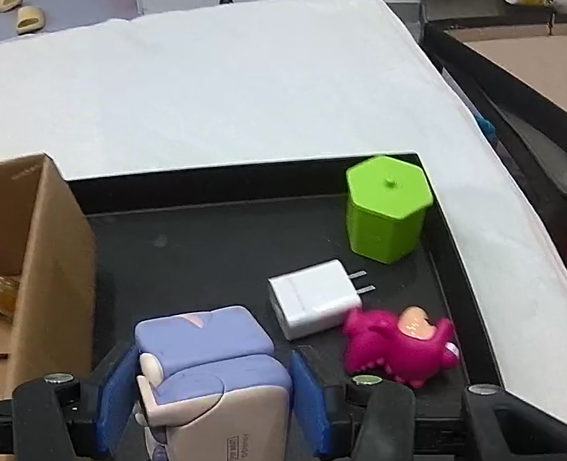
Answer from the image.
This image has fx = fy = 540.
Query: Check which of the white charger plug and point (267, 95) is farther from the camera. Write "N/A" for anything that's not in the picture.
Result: Point (267, 95).
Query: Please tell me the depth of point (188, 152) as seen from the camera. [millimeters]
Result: About 439mm.
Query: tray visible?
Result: Yes.
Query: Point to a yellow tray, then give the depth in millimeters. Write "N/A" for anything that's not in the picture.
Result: N/A
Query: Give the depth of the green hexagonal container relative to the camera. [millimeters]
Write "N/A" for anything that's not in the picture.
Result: About 313mm.
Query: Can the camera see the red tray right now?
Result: No.
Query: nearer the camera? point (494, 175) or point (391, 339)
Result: Point (391, 339).
